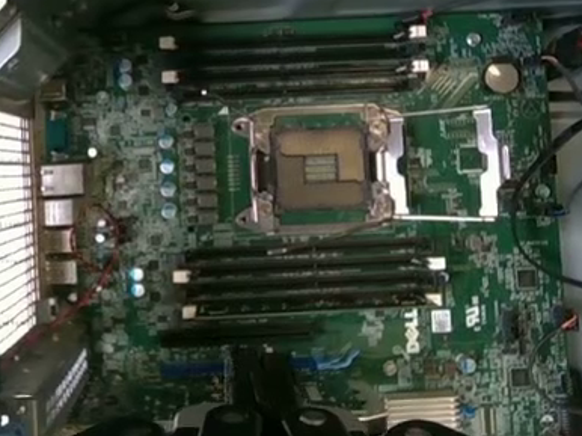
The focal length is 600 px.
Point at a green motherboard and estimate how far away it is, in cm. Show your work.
Pixel: (425, 331)
Edges: (76, 255), (511, 241)
Size in pixels = sqrt((511 - 76)^2 + (255 - 241)^2) = 435 px
Physical size: about 26.4 cm
Distance = focal length * physical size / size in pixels = 600 * 26.4 / 435 = 36.4 cm
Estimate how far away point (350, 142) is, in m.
0.361
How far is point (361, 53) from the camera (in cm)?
36.2
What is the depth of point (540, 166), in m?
0.358
